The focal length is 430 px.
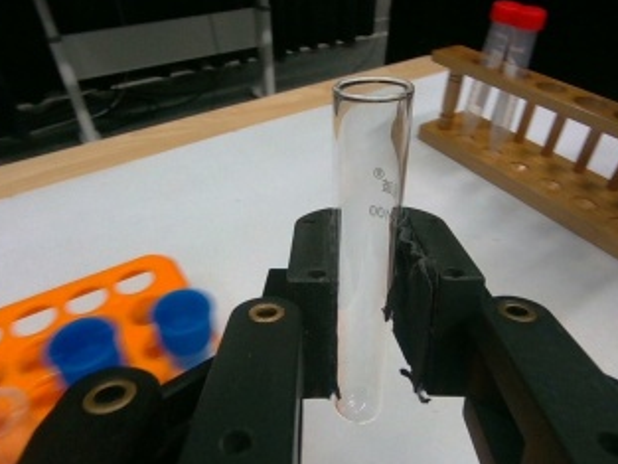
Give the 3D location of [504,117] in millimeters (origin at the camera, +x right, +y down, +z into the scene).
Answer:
(162, -95, 349)

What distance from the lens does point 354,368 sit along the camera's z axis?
95 millimetres

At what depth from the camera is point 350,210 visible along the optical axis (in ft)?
0.268

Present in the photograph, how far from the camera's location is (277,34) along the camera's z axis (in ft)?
7.302

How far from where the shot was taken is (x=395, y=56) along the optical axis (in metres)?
1.485

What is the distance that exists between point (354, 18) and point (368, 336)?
105.22 inches

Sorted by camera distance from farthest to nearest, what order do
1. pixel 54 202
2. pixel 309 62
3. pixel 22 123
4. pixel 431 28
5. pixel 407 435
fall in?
pixel 309 62 → pixel 22 123 → pixel 431 28 → pixel 54 202 → pixel 407 435

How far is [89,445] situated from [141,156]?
424 mm

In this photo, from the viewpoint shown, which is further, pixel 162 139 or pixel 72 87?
pixel 72 87

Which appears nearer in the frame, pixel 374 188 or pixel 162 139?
pixel 374 188

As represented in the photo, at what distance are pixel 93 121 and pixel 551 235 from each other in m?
1.875

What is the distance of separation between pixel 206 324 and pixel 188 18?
173.9 cm

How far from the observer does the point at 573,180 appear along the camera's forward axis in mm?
339

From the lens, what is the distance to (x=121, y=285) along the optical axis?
0.913ft

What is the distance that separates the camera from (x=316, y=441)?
0.201 m

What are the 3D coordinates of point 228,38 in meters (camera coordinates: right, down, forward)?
(-0.322, -0.772, 1.719)

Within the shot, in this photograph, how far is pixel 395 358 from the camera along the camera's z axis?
9.22 inches
